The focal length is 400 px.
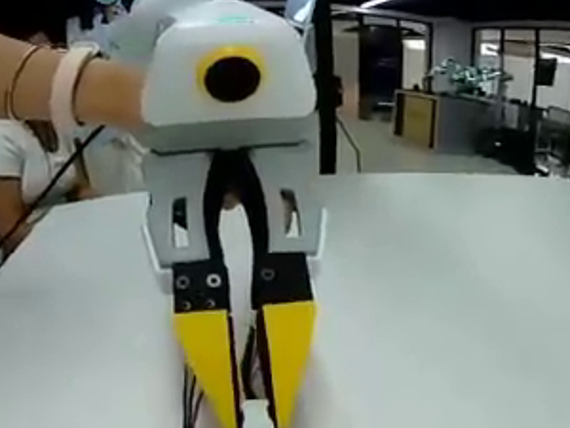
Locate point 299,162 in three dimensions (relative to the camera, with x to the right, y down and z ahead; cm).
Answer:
(0.7, -2.4, 18.3)

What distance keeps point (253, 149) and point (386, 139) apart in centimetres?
552.2

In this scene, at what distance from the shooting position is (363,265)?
1.157 ft

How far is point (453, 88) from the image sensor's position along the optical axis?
5.098 metres

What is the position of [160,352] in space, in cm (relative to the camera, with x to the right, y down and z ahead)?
(-8.1, 8.9, 23.9)

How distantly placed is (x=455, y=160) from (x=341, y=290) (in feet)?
15.155

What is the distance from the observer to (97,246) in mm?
403

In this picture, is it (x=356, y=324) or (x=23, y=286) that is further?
(x=23, y=286)

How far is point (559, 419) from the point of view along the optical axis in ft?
0.564

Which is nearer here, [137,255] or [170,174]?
[170,174]

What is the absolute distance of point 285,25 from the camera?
0.482 feet

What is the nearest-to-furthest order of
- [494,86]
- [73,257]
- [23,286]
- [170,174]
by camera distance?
[170,174] → [23,286] → [73,257] → [494,86]

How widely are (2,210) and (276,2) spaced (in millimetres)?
6313

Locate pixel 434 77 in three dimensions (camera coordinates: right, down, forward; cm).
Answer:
(213.4, -203.4, 527.0)

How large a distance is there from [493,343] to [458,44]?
7.220 meters

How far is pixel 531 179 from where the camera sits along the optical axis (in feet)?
2.335

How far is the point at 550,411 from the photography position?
17.9 cm

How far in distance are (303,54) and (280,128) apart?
0.036 meters

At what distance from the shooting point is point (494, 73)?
4.771 meters

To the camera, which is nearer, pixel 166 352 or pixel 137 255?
pixel 166 352

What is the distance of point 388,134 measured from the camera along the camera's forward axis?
580.1 centimetres

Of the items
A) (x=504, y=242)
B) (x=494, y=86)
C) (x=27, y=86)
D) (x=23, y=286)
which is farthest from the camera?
(x=494, y=86)

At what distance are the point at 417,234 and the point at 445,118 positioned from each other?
15.754ft
